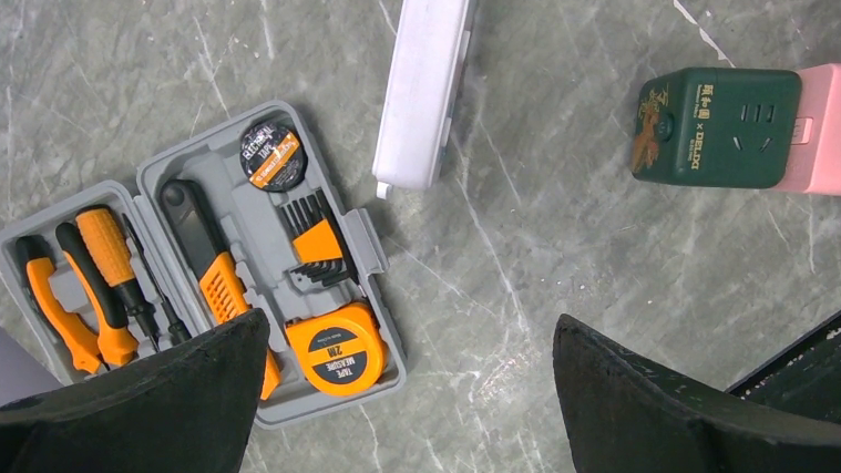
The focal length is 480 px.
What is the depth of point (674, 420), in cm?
7.6
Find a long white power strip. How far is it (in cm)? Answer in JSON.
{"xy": [436, 21], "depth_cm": 21.7}
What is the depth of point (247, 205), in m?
0.312
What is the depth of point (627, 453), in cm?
9.2
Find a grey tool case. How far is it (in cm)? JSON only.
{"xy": [291, 298], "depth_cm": 32.4}
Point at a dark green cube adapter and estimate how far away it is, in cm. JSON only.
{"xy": [716, 113], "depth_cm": 22.8}
